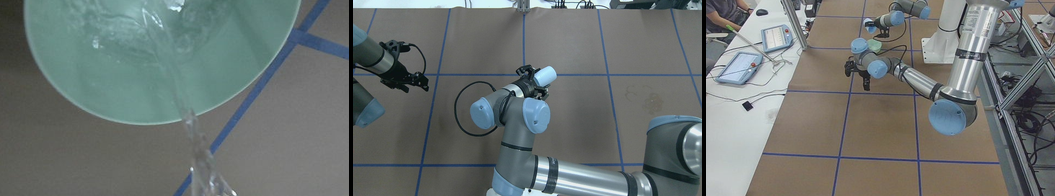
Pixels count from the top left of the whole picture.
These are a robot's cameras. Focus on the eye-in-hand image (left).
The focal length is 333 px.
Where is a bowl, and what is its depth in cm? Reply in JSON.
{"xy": [81, 74], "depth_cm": 16.3}
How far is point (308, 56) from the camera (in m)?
0.261
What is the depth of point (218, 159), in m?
0.326
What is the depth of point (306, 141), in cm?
36.8
